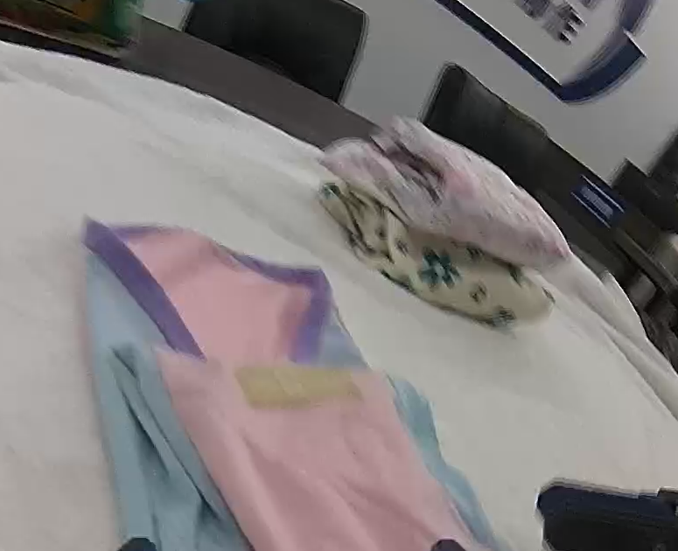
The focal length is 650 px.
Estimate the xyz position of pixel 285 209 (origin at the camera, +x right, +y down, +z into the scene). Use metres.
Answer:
(-0.039, -0.050, 0.486)

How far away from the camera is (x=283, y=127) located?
750 mm

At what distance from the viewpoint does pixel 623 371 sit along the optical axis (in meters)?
0.73

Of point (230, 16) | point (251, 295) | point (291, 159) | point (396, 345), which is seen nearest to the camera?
point (251, 295)

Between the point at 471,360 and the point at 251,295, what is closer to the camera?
the point at 251,295

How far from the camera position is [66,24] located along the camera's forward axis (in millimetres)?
585

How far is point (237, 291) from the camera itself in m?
0.32

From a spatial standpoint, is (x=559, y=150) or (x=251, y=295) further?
(x=559, y=150)

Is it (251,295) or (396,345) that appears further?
(396,345)

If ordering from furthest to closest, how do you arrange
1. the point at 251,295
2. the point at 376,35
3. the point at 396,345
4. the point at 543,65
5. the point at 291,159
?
the point at 543,65 → the point at 376,35 → the point at 291,159 → the point at 396,345 → the point at 251,295

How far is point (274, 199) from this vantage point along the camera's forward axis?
1.611 feet

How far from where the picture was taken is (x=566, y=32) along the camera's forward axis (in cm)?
315.1

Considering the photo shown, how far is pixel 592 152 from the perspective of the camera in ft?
12.10

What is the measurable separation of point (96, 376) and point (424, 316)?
291mm

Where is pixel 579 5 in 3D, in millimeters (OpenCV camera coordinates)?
(1259, -1468, 3079)

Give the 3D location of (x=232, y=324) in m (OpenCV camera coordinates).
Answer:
(-0.048, 0.022, 0.289)

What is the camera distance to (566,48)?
320.8 centimetres

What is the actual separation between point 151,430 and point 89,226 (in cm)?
13.9

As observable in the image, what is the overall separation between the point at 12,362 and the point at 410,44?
2972mm

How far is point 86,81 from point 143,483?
0.40 meters

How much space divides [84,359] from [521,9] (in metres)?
3.26

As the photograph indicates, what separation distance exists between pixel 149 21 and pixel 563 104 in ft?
9.86

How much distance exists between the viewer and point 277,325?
309mm
